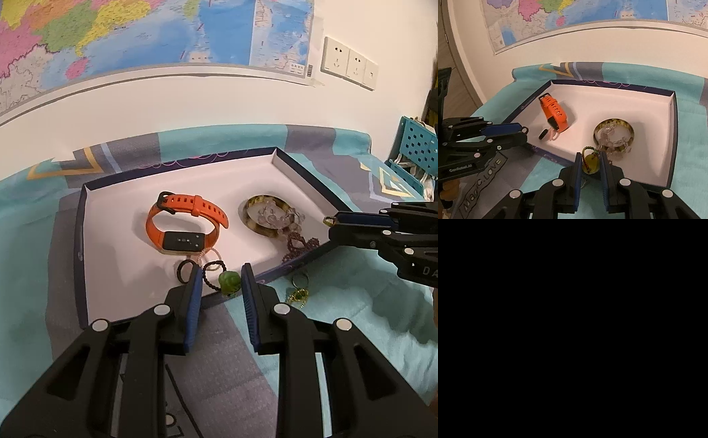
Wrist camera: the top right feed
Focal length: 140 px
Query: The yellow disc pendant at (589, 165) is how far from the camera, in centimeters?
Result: 11.5
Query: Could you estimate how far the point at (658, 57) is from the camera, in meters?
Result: 0.257
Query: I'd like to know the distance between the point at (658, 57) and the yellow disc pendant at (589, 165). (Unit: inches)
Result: 11.1
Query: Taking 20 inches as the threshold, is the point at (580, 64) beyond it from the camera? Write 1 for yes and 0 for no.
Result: 0
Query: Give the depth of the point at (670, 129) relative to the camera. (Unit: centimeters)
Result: 17.6
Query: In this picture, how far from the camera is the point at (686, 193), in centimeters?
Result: 10.0
